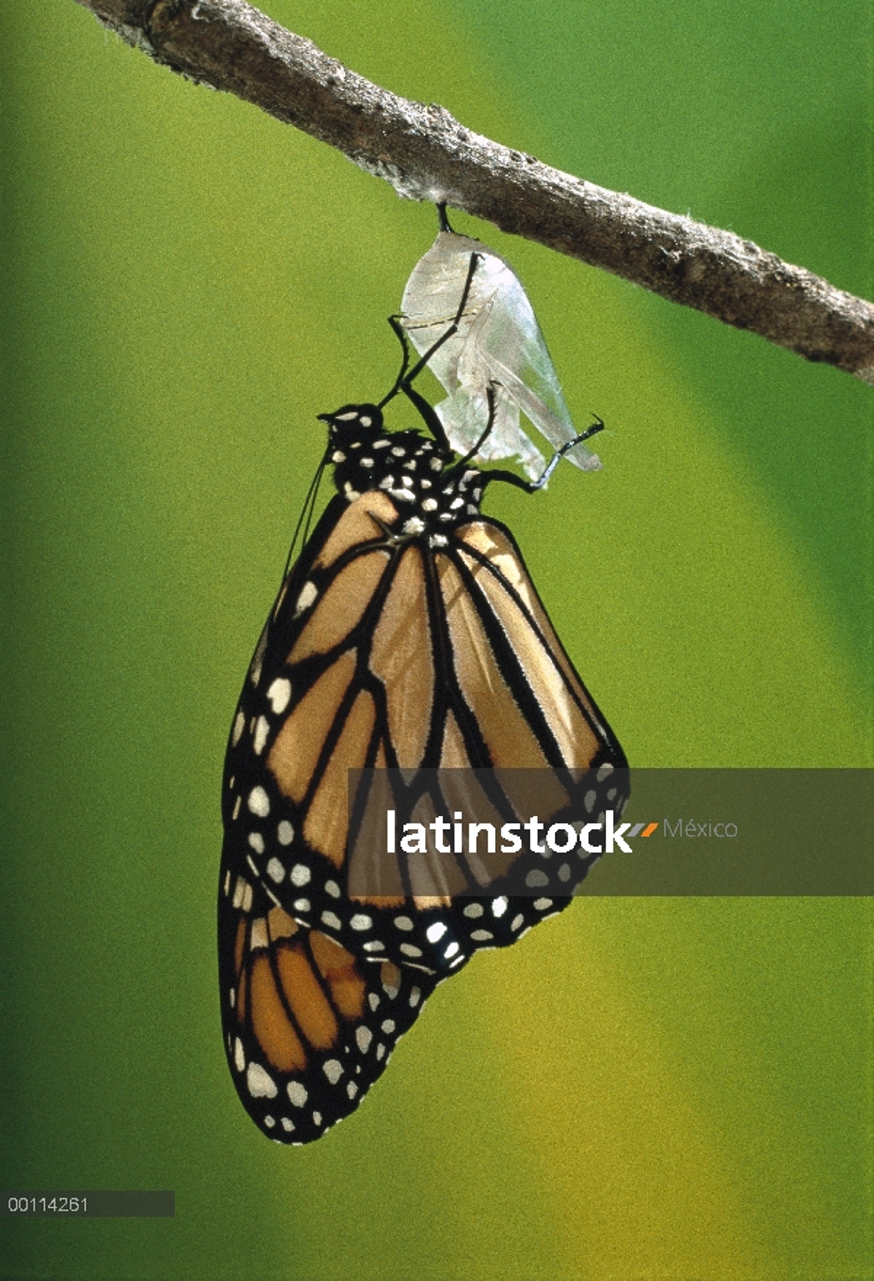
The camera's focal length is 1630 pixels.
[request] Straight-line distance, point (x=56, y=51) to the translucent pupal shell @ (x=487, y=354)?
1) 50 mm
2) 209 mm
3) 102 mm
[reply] 1)
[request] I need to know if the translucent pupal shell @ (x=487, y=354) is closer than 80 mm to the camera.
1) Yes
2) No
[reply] 2)
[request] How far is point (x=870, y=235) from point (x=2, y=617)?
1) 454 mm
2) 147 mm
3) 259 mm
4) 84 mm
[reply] 4)
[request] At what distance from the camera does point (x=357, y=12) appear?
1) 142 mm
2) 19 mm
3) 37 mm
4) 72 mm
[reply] 1)
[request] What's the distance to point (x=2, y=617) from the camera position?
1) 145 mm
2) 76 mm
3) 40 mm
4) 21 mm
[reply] 1)
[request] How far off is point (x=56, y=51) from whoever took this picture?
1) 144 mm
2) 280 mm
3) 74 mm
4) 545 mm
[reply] 1)
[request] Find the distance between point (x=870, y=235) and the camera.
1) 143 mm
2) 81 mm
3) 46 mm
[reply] 1)
